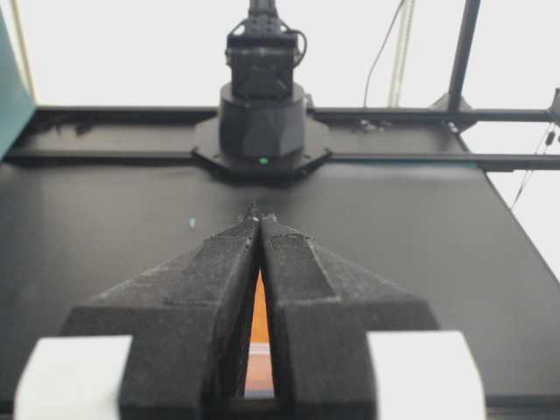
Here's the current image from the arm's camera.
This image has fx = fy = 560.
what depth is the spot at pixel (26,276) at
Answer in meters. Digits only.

0.597

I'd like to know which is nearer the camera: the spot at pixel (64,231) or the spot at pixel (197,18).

spot at pixel (64,231)

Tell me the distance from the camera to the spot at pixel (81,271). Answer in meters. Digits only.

0.606

